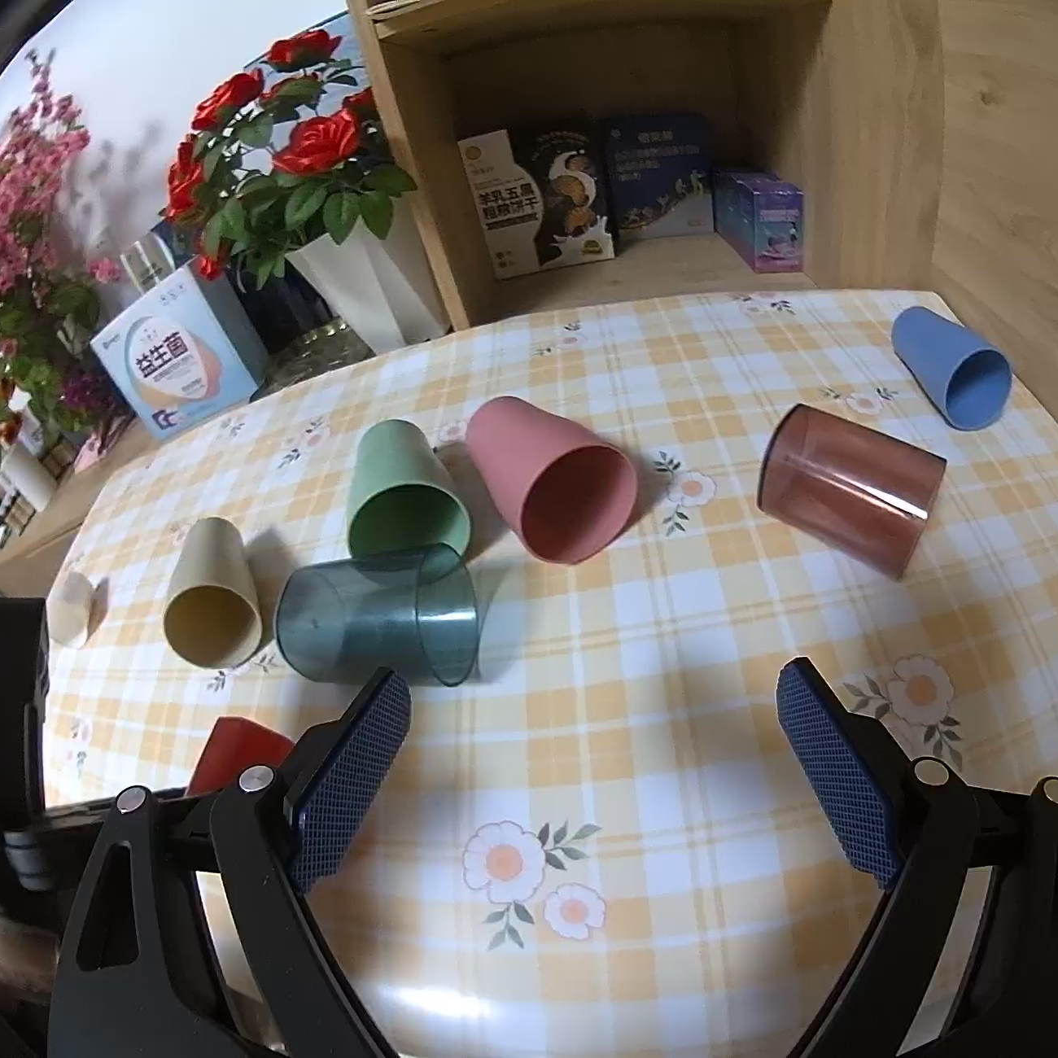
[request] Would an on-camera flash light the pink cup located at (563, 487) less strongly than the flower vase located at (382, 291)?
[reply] no
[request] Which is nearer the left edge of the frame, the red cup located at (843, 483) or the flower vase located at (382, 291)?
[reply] the flower vase
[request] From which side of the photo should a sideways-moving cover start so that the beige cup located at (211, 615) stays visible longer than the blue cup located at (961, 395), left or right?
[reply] right
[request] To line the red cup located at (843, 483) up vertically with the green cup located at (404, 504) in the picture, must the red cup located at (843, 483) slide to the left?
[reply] yes
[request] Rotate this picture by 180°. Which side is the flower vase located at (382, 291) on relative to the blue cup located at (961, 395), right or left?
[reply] right
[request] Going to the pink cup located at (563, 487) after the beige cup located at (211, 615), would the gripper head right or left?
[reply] right
